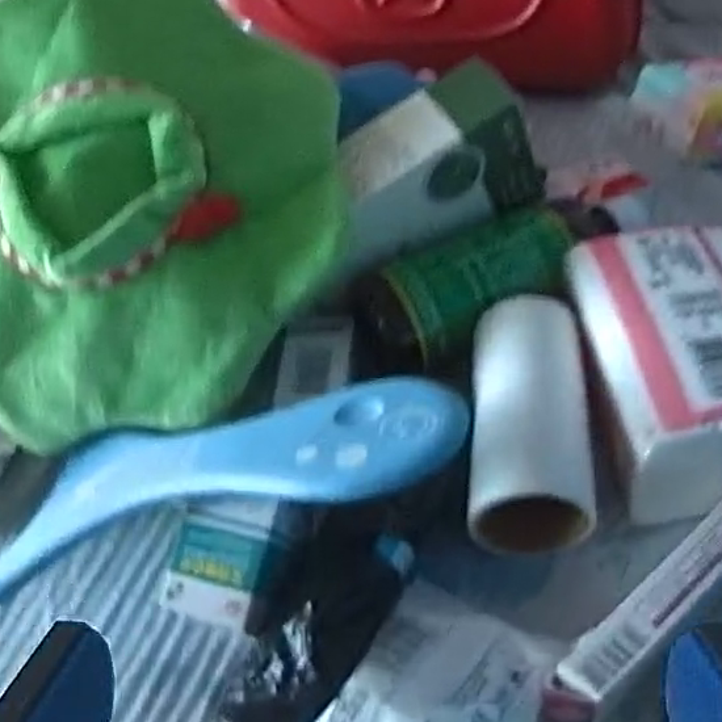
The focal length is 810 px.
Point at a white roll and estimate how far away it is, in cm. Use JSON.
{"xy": [533, 467], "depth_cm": 26.8}
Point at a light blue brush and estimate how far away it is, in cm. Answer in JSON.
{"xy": [373, 439], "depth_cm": 24.9}
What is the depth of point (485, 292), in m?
0.336
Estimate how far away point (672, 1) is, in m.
0.594
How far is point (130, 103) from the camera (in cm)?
29.8
